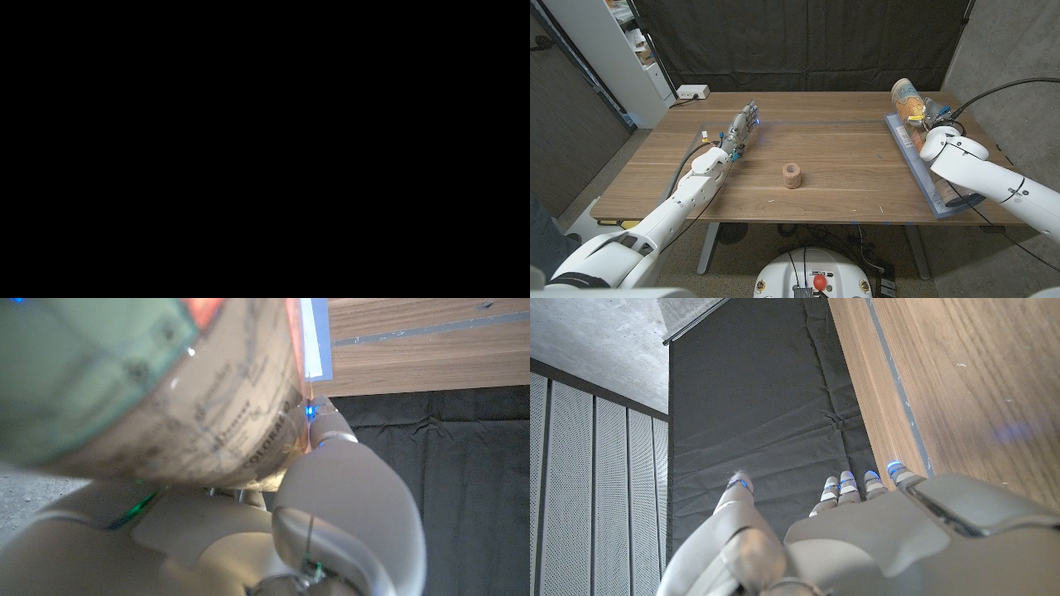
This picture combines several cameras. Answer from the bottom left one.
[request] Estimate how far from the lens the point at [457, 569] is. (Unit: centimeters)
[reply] ~56.2 centimeters
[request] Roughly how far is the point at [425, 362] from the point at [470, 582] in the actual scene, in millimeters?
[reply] ~642 millimeters
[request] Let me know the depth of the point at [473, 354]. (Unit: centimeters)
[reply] ~32.9 centimeters
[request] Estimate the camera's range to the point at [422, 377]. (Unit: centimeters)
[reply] ~41.7 centimeters
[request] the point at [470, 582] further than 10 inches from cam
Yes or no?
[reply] Yes
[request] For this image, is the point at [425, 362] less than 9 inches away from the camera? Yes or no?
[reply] No
